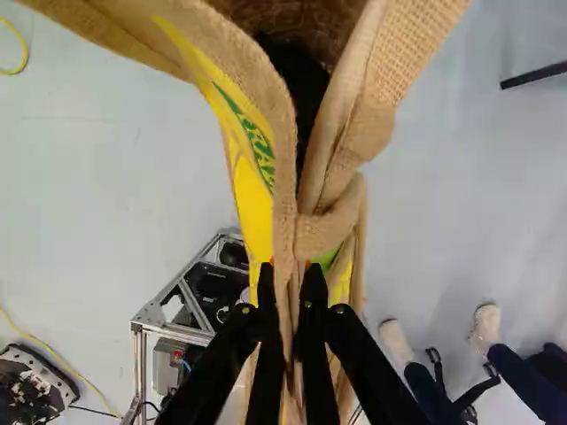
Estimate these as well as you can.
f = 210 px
Q: how much further back is the spot at pixel (x=149, y=278) compared to the spot at pixel (x=467, y=138)
[millimeters] Format: JSON
A: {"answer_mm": 256}
Q: Let me know the depth of the spot at pixel (x=56, y=256). [millimeters] Format: JSON
A: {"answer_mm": 1029}
Q: How much distance separates the camera from the spot at pixel (x=191, y=297) in millimeters? Format: JSON
A: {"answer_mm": 508}
Q: In terms of depth, which comes first from the camera: the spot at pixel (x=118, y=166) or the spot at pixel (x=121, y=402)? Format: JSON
A: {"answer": "spot at pixel (x=118, y=166)"}
Q: Q: distance between the spot at pixel (x=149, y=278) and the spot at pixel (x=436, y=345) in millimeters? Format: JSON
A: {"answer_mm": 1547}
Q: Are the camera and the spot at pixel (x=436, y=345) separated by more than 600 millimeters? Format: JSON
A: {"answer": true}
Q: Could you work out the distance between the spot at pixel (x=121, y=402) and the spot at pixel (x=191, y=297) in millimeters? Format: JSON
A: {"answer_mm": 1678}
